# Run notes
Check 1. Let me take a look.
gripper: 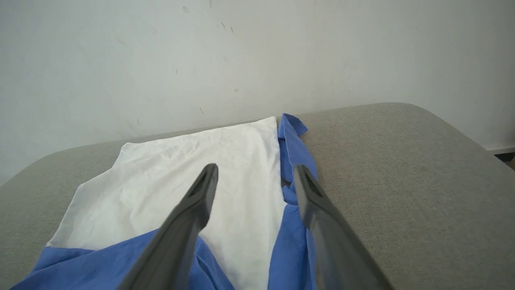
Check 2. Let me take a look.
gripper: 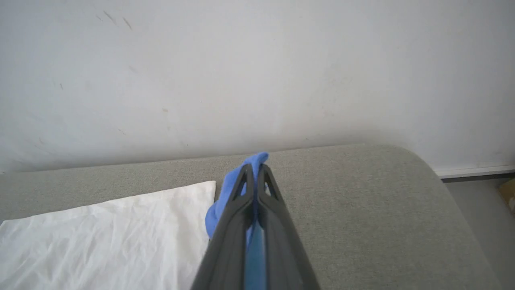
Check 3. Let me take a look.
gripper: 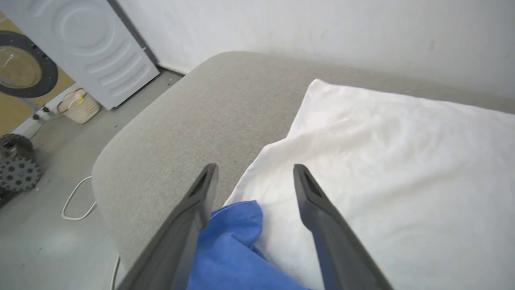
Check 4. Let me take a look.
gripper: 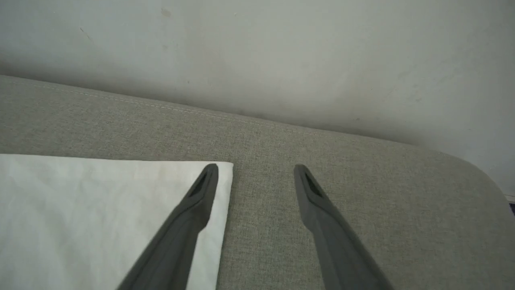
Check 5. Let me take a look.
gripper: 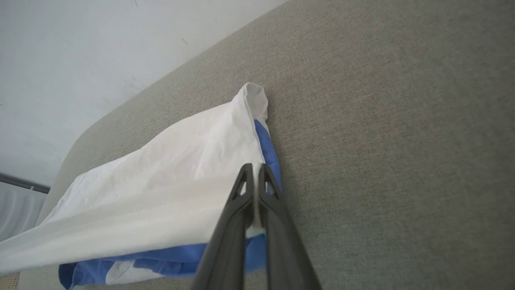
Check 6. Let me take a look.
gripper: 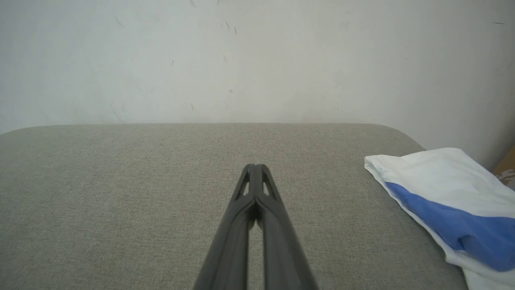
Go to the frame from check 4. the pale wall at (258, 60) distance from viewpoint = 236 millimetres
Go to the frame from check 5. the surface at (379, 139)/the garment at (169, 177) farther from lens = the garment at (169, 177)
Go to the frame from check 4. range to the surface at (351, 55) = 208 millimetres
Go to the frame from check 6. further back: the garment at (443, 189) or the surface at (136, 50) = the surface at (136, 50)
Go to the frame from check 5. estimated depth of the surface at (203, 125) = 226 millimetres
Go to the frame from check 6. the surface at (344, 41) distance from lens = 491 millimetres
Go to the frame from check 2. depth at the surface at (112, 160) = 487 millimetres
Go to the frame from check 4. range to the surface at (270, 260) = 164 millimetres
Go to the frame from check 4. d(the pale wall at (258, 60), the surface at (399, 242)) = 241 millimetres
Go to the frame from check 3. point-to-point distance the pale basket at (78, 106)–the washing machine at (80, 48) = 424 millimetres
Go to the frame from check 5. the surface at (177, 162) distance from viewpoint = 217 millimetres
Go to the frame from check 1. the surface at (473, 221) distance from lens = 203 millimetres
